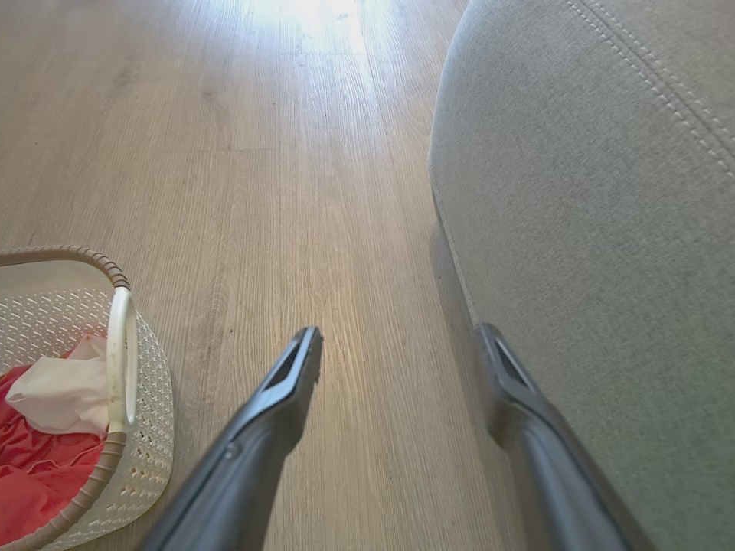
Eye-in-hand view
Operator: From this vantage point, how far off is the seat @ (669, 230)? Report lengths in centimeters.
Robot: about 15.1 centimetres
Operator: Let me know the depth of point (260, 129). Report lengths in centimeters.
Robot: about 65.5 centimetres
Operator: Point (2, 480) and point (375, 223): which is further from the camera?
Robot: point (375, 223)
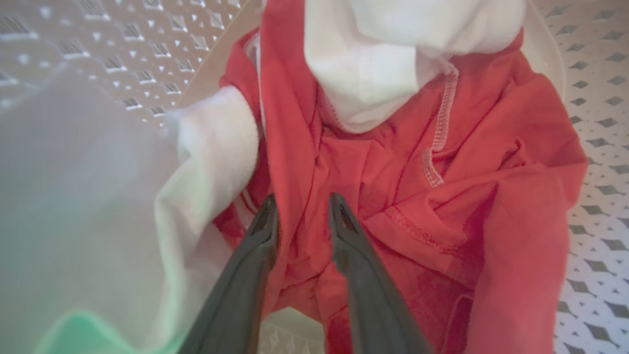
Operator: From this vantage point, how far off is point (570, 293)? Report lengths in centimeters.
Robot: about 10.5 centimetres
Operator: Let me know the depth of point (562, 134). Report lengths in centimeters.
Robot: about 17.6 centimetres
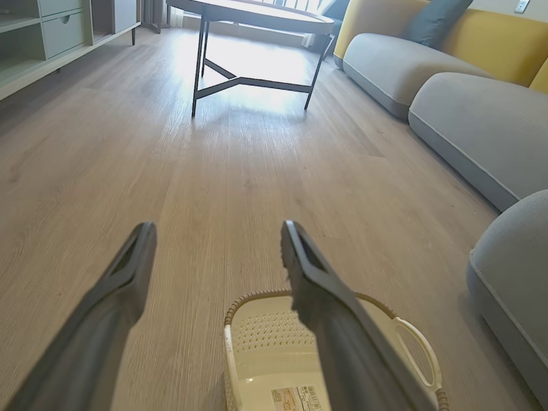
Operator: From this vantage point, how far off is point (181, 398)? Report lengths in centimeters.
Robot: about 52.3 centimetres
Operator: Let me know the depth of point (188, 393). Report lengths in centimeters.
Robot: about 53.3 centimetres
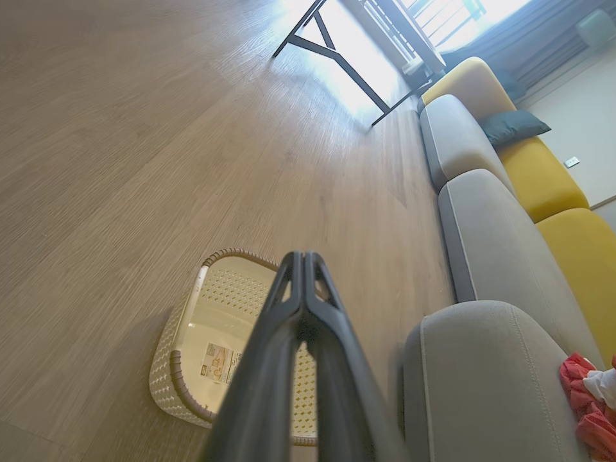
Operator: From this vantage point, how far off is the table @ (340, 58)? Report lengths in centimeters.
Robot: about 152.9 centimetres
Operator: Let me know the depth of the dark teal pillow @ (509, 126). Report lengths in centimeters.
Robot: about 249.2 centimetres
